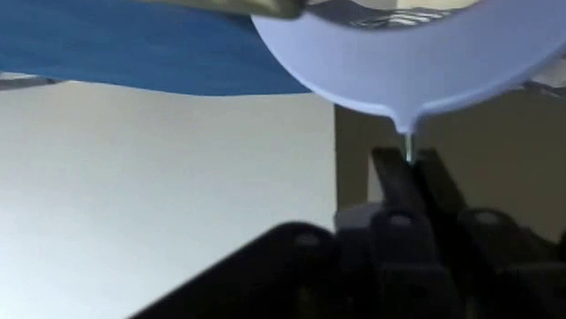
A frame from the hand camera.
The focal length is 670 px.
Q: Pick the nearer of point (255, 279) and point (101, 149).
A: point (255, 279)
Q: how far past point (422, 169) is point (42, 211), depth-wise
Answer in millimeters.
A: 930 millimetres
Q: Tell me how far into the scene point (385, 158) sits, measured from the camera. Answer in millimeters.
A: 161 millimetres
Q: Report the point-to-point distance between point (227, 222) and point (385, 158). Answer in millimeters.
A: 907 millimetres
